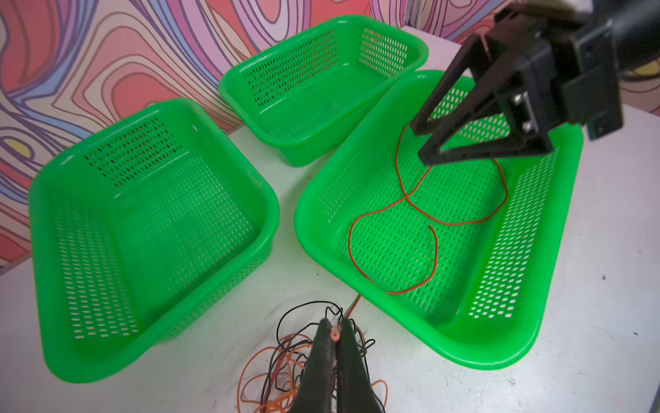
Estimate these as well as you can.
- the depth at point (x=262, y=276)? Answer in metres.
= 0.345
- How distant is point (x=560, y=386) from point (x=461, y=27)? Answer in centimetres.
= 77.2
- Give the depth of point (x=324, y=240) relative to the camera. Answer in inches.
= 13.2
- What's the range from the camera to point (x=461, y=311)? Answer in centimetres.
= 29.2
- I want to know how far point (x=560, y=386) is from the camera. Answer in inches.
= 9.9
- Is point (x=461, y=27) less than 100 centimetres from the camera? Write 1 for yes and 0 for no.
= 1
